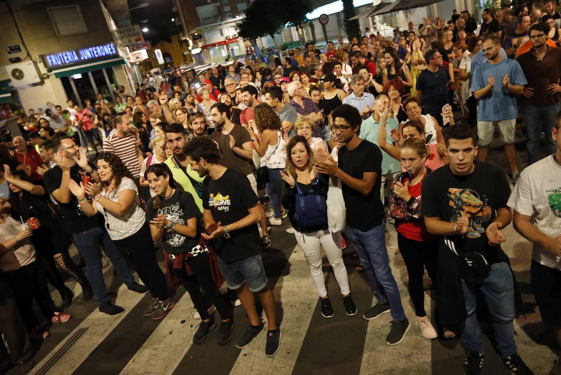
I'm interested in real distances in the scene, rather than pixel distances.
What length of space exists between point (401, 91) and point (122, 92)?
1556 cm

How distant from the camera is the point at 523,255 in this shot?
450 centimetres

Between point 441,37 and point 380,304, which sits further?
point 441,37

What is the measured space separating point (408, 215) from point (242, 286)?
6.04 feet

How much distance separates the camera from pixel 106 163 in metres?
4.55

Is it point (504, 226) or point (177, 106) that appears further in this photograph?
point (177, 106)

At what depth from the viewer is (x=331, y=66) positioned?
336 inches

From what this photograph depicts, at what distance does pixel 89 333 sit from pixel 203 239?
7.59 feet

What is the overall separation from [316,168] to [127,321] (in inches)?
139

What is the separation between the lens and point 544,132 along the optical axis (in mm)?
6062

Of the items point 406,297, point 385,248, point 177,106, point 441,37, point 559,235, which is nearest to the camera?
point 559,235

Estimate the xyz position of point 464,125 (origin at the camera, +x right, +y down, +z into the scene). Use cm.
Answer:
(135, -46, 291)

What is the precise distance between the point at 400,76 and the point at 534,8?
11.7 feet

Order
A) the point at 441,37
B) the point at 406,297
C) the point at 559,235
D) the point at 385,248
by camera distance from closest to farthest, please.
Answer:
the point at 559,235
the point at 385,248
the point at 406,297
the point at 441,37

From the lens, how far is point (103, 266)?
22.6 ft

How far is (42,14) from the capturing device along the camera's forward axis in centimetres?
2694

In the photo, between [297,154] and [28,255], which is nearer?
[297,154]

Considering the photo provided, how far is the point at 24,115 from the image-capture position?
70.0ft

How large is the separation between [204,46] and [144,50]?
43161 mm

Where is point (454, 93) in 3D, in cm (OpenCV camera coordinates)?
(470, -252, 1066)

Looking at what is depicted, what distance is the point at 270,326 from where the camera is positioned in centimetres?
415

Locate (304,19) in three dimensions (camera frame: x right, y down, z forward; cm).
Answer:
(231, -1602, 3778)

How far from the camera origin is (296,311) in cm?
460
